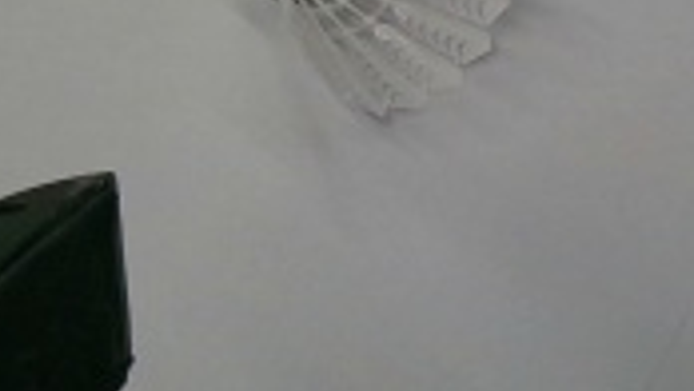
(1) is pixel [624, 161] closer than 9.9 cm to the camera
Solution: no
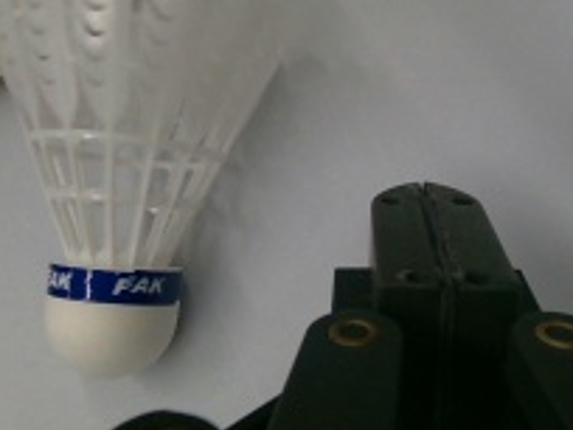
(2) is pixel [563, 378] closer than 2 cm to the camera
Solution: no
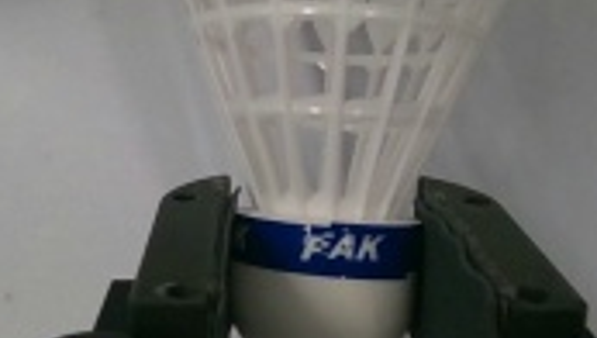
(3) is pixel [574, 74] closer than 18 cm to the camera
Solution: yes
